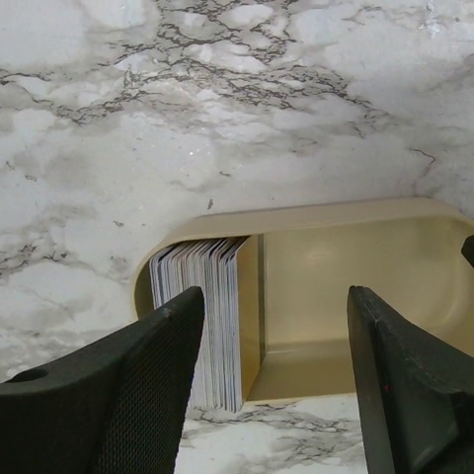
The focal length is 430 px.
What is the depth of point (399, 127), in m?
0.231
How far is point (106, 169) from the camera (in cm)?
23.9
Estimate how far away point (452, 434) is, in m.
0.055
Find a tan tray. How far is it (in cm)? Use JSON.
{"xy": [377, 244], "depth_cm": 25.0}
